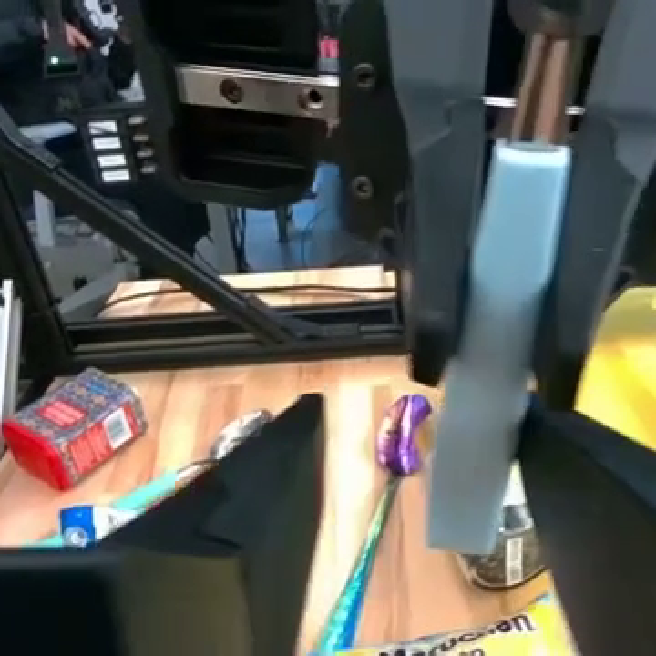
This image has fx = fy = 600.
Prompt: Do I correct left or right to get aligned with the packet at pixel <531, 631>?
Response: right

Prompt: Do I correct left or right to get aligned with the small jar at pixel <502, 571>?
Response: right

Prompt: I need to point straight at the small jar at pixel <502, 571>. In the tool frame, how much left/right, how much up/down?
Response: right by 6.2 centimetres, then down by 19.8 centimetres

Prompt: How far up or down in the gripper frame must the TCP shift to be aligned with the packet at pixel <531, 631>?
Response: down by 18.6 centimetres

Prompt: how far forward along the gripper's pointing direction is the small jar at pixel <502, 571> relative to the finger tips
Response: 17.4 centimetres

